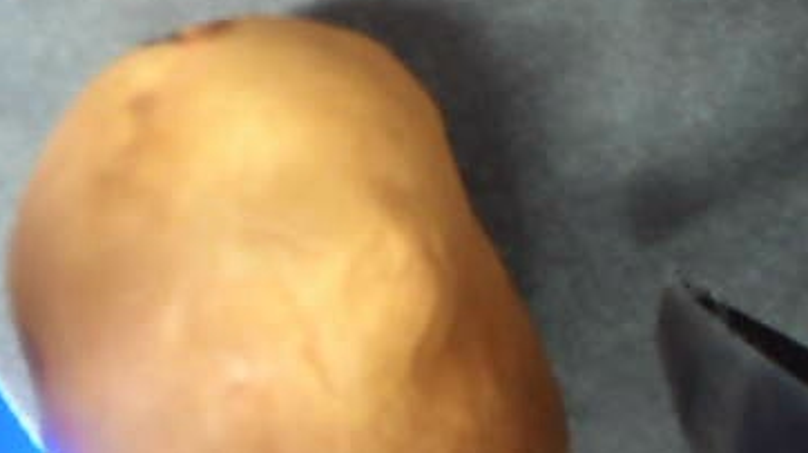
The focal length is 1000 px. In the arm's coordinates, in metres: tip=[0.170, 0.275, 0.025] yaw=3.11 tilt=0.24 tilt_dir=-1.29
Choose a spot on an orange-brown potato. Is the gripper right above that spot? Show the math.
Orange-brown potato: pixel (293, 367)
Where the gripper would land: (331, 300)
Offset right in the picture ≈ -0.001 m
Offset up in the picture ≈ 0.009 m, ignoring height (the point only appears below the landing spot because of the viewpoint)
Picture right, in the arm's axes = (cos(yaw), sin(yaw)) = (cos(3.11), sin(3.11)) = (-1.000, 0.032)
Picture up, in the arm's axes = (-sin(yaw), cos(yaw)) = (-0.032, -1.000)
Move = offset right × picture right + offset up × picture up = -0.001 × (-1.000, 0.032) + 0.009 × (-0.032, -1.000) = (0.001, -0.009) m
Goal = tip + move = (0.170, 0.275) + (0.001, -0.009) = (0.171, 0.266) m
Distance to move = √(0.001² + (-0.009)²) = 0.009 m
Lined up (within 0.02 m)? 0.009 < 0.02, so yes
